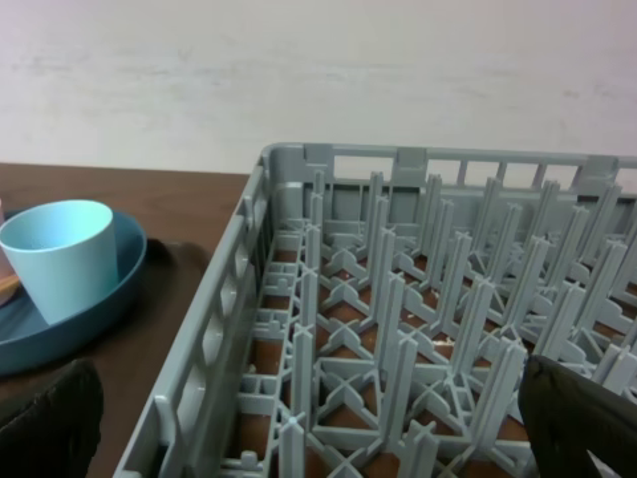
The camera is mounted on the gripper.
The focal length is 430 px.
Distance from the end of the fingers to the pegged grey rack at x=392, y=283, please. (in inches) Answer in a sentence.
The gap from the gripper tips to the pegged grey rack is around 7.0 inches.
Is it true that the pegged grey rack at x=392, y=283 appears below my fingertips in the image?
No.
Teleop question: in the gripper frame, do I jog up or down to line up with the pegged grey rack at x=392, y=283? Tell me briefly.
Shift down.
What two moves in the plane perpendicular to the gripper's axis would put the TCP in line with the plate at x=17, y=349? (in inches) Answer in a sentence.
It's 7.3 inches to the left and 4.3 inches down in the gripper's frame.
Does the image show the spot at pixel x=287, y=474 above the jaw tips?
No.
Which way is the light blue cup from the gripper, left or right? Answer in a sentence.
Compared with the jaws, the light blue cup is off to the left.
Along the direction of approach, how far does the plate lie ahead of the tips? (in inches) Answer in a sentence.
The approach-axis offset between the TCP and the plate is 5.8 inches.
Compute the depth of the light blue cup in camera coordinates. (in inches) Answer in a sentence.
The estimated depth of the light blue cup from the camera is 11.2 inches.
